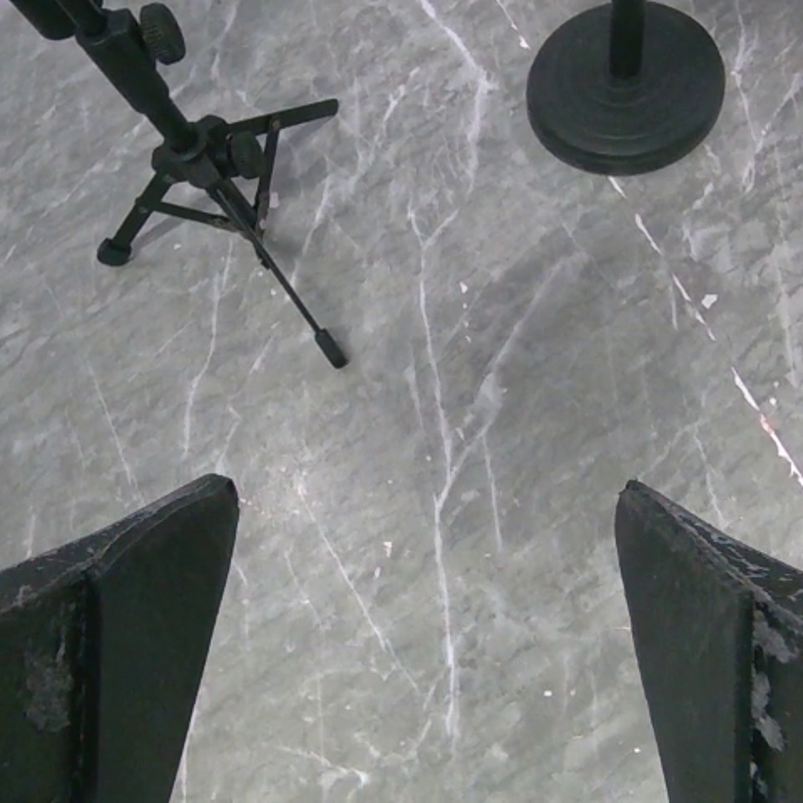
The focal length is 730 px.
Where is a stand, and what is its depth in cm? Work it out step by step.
Location: (629, 71)
Endpoints: (527, 87), (723, 87)
Size in the image = 723 - 527 = 196 px
Actual size ≈ 10.7 cm
Depth = focal length · actual size / size in the image = 730 · 10.7 / 196 = 39.9 cm
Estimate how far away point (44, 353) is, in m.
0.432
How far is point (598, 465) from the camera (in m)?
0.355
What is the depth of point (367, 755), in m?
0.335
